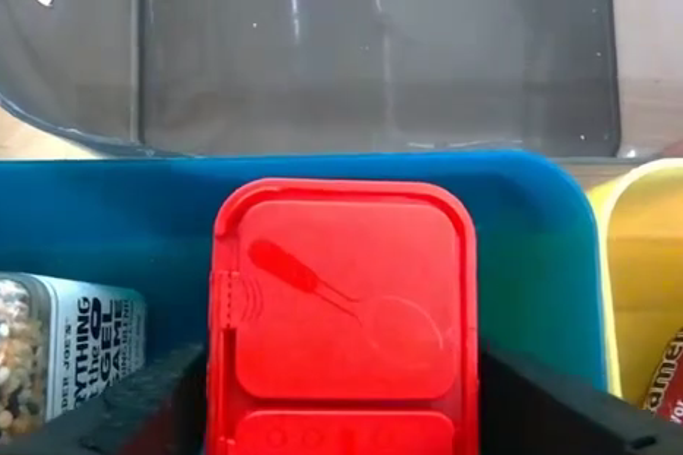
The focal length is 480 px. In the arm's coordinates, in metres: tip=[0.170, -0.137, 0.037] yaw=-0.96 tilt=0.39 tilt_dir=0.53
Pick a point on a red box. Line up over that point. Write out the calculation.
Red box: at (341, 389)
Where the gripper would land: (336, 350)
Error right in the image ≈ -0.002 m
Error up in the image ≈ -0.003 m
Image right, in the arm's axes = (cos(yaw), sin(yaw)) = (cos(-0.96), sin(-0.96)) = (0.574, -0.819)
Image up, in the arm's axes = (-sin(yaw), cos(yaw)) = (0.819, 0.574)
Move = error right * image right + error up * image up = -0.002 * (0.574, -0.819) + (-0.003) * (0.819, 0.574) = (-0.004, 0.000) m
New position = tip + move = (0.170, -0.137) + (-0.004, 0.000) = (0.166, -0.137) m
Distance to move = sqrt((-0.004)^2 + 0.000^2) = 0.004 m
Lined up before the move (within 0.02 m)? 0.004 < 0.02, so yes
